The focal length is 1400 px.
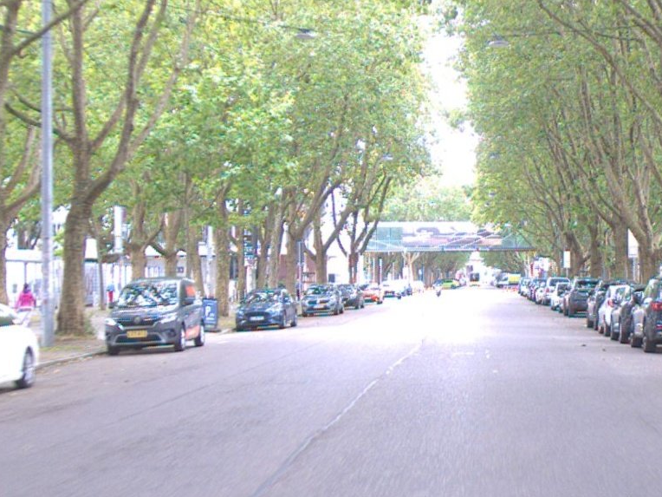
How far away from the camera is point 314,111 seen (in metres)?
62.4

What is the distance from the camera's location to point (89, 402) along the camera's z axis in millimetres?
20102

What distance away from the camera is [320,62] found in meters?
56.6

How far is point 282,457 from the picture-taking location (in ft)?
41.4

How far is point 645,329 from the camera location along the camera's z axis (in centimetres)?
3166

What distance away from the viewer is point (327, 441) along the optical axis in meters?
13.8

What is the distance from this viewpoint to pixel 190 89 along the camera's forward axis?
50496 mm
